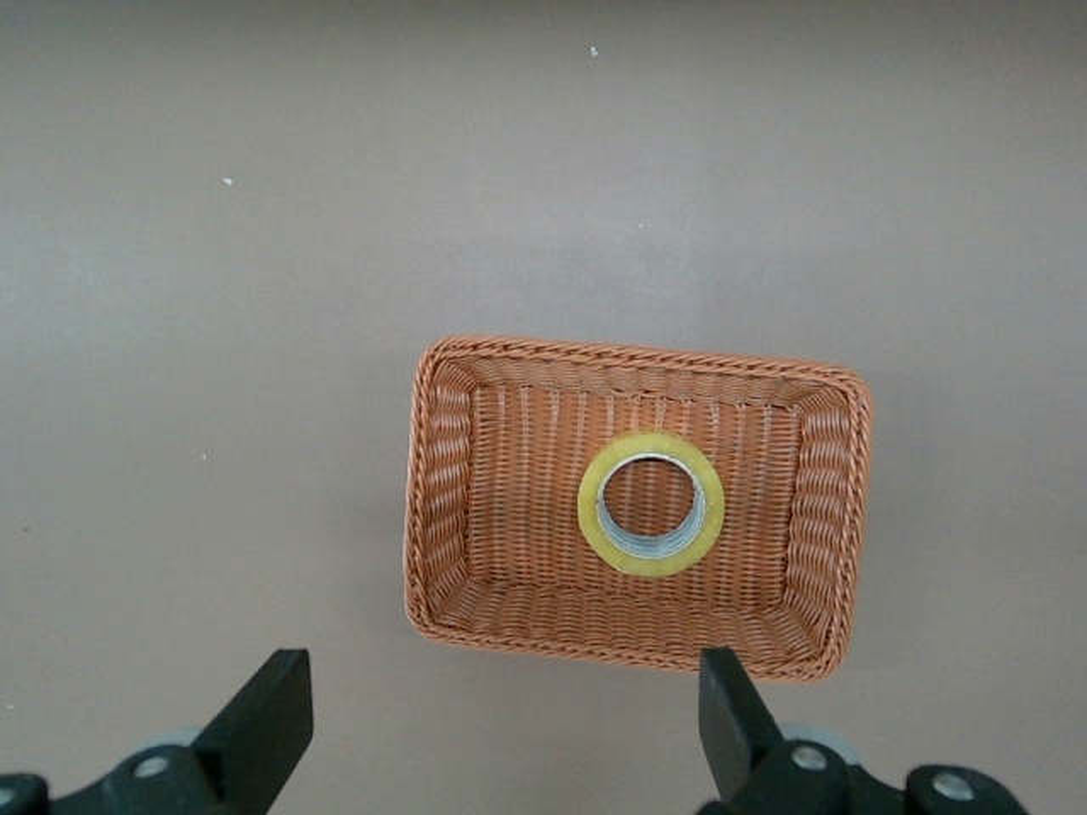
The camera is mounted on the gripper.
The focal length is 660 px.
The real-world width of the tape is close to 11.2 centimetres.
